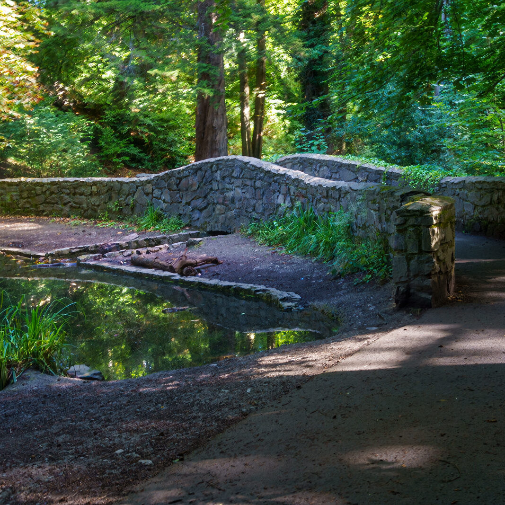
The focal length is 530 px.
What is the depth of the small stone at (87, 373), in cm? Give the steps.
Edge pixels: (67, 371), (104, 377)
Actual span ~ 35.5 cm
Span in pixels = sqrt((104 - 67)**2 + (377 - 371)**2) = 37 px
Distance from the camera = focal length * actual span / span in pixels = 530 * 35.5 / 37 = 508.5 cm
